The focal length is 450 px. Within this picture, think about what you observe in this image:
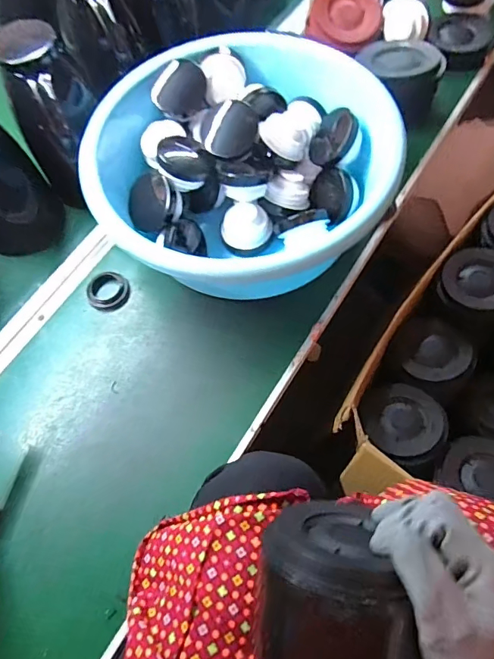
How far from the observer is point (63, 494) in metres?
0.524

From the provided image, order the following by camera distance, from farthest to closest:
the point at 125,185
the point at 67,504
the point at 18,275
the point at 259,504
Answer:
1. the point at 18,275
2. the point at 125,185
3. the point at 67,504
4. the point at 259,504

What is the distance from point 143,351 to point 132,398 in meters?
0.063

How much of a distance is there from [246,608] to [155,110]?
61.6cm

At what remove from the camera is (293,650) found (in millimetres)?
294

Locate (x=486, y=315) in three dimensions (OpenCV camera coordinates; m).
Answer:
(0.354, -0.020, 0.652)

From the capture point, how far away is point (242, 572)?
370mm

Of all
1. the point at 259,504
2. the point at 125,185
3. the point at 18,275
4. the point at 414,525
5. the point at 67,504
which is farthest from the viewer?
the point at 18,275

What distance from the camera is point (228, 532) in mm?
385

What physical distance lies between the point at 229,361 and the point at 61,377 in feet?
0.728

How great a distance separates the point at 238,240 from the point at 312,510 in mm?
393

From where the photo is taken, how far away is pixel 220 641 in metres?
0.352

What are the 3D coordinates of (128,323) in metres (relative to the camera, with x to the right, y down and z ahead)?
(-0.161, -0.006, 0.612)

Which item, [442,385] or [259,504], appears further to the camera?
[442,385]

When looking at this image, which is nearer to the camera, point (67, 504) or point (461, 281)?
point (67, 504)

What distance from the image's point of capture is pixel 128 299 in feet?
2.058

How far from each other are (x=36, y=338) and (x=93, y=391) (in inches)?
4.69

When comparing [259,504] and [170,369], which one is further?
[170,369]

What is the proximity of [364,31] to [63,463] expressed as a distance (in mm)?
805

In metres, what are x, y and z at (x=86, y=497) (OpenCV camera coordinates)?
(-0.191, 0.201, 0.528)

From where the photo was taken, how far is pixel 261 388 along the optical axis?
1.864ft

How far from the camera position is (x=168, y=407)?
0.567 metres

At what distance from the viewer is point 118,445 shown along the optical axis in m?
0.552
